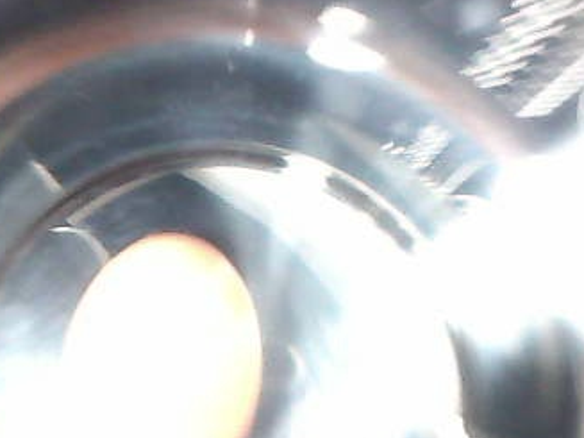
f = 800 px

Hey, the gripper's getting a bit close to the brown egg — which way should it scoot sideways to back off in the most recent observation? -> Right.
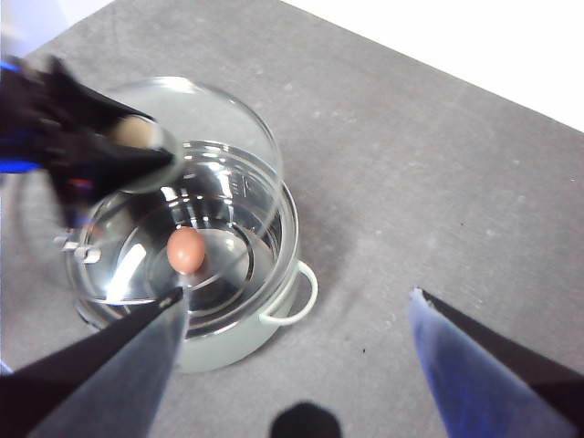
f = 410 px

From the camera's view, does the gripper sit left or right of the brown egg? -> Right.
